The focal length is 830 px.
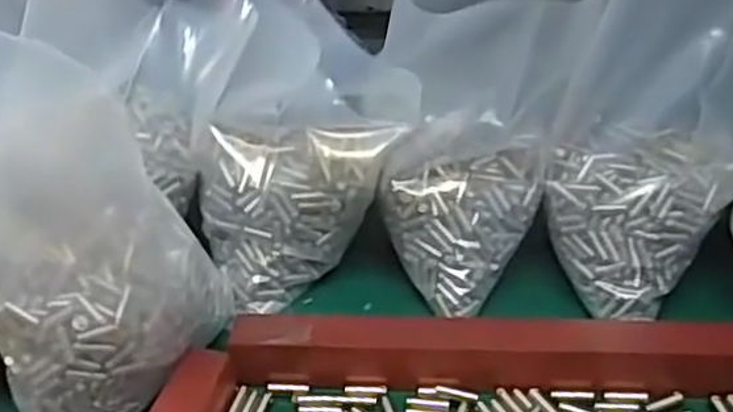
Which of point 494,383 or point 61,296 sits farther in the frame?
point 494,383

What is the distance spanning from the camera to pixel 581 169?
0.53m

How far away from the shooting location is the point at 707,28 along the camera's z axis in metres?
0.47

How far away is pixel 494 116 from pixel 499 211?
0.07 m

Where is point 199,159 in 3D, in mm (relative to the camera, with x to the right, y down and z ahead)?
(-112, -31, 556)

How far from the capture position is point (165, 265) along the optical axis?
1.494 feet

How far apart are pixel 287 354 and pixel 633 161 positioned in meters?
0.25

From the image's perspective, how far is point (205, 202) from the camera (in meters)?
0.56

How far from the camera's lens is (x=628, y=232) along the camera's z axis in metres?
0.51

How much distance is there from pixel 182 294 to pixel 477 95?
20.3 centimetres

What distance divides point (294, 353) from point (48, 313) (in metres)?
0.14

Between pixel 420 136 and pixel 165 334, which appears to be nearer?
pixel 165 334

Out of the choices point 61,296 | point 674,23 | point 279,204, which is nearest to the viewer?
point 61,296

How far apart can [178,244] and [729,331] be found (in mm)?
329

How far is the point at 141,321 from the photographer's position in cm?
43.8

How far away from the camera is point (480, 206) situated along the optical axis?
1.734 ft

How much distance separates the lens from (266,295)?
551 millimetres

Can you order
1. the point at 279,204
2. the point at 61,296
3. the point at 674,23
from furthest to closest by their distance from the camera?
the point at 279,204 > the point at 674,23 > the point at 61,296

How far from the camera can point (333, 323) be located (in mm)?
500

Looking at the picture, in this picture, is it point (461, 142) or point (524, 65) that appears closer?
point (524, 65)

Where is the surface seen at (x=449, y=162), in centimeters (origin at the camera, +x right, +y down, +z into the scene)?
(5.5, -2.9, 54.8)

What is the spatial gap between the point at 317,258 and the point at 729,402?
26.6cm

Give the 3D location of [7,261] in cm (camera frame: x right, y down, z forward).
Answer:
(-19.4, 3.0, 44.8)
